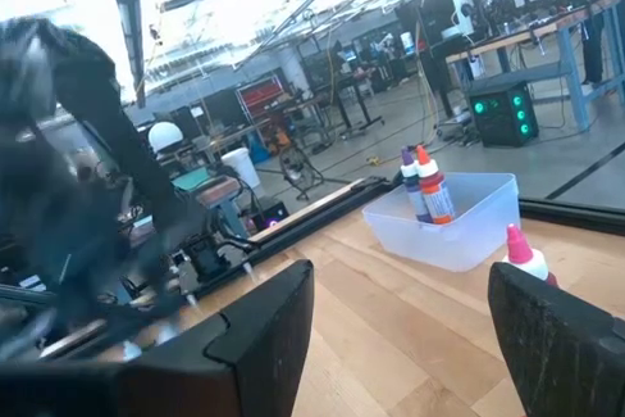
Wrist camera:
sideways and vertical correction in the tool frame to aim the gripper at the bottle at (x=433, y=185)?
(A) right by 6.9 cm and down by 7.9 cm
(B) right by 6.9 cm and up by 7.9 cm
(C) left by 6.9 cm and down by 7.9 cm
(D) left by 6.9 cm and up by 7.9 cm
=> A
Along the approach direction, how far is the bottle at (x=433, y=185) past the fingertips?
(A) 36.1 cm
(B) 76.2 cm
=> A
